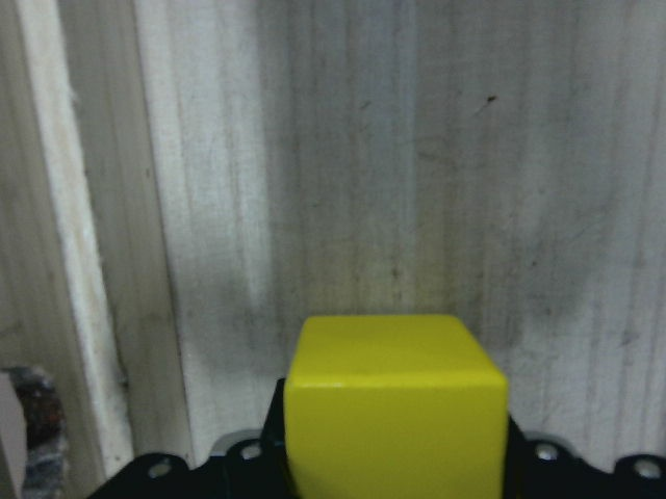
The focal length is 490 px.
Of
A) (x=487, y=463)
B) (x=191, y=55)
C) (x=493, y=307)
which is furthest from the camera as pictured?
(x=493, y=307)

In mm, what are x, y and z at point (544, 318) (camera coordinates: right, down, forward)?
(68, 24, 164)

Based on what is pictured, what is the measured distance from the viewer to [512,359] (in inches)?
6.57

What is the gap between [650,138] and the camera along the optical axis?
0.486 ft

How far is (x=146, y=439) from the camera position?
0.160 metres

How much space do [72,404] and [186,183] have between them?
79 mm

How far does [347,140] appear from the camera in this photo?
0.146 metres

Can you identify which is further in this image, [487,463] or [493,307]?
[493,307]

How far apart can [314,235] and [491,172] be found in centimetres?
5.8

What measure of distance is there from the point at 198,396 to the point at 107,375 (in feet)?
0.100

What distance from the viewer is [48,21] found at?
0.126 meters

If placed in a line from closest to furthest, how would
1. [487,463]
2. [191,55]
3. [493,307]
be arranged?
[487,463]
[191,55]
[493,307]

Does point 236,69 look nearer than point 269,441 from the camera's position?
No

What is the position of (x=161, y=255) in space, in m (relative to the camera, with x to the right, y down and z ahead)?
(-0.055, 0.002, 0.148)

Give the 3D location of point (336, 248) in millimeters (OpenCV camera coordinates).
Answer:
(-2, 0, 155)

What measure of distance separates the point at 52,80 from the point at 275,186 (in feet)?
0.215

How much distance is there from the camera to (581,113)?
0.477ft

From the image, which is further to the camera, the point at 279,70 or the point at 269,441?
the point at 279,70

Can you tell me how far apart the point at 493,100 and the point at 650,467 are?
10.1 centimetres

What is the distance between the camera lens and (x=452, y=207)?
15.2 cm

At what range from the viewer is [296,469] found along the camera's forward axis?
11.4 cm

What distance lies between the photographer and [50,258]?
143 millimetres

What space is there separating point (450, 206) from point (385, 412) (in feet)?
0.227
